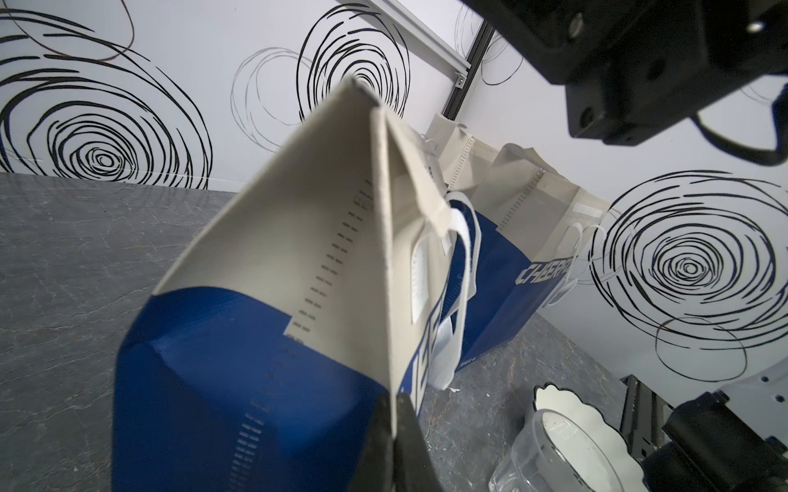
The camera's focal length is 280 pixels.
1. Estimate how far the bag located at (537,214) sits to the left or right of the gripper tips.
right 165 mm
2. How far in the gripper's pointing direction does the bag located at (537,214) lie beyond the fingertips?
231 mm
